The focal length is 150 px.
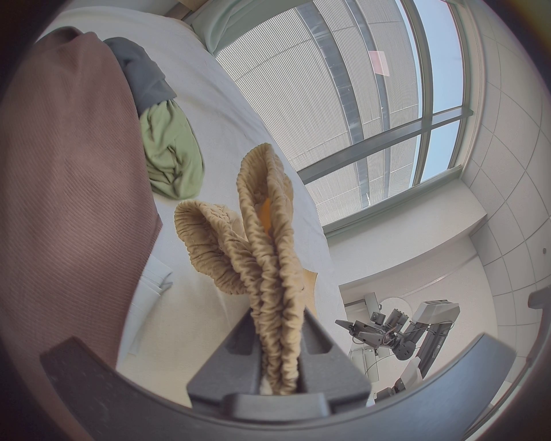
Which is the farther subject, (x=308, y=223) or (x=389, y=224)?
(x=389, y=224)

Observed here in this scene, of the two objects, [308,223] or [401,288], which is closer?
[308,223]

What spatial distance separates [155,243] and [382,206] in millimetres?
2280

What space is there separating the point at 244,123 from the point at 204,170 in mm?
445

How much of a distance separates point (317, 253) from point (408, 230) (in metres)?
1.808

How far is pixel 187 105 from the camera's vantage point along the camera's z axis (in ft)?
0.747

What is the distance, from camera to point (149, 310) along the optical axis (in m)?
0.097

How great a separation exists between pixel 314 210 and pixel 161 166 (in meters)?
1.263

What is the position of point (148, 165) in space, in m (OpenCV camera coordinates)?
(-0.139, -0.061, 0.126)

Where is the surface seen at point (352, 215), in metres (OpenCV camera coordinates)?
(1.078, -0.074, 1.939)

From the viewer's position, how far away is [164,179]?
0.482 feet

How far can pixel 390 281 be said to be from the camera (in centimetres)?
195.7

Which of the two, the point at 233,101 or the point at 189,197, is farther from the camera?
the point at 233,101

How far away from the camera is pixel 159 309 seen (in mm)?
106

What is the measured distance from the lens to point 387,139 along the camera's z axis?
1.116m

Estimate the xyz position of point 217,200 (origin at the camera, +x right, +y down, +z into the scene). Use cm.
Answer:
(-9.7, -3.5, 24.1)

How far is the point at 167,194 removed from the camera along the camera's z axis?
0.155 metres

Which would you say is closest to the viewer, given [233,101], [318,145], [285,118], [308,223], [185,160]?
[185,160]

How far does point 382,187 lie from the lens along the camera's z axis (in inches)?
65.86

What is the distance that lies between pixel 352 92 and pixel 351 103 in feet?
0.299

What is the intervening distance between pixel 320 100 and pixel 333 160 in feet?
1.910

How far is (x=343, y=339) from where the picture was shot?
0.615 m

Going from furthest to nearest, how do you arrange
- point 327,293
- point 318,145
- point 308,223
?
point 318,145
point 308,223
point 327,293
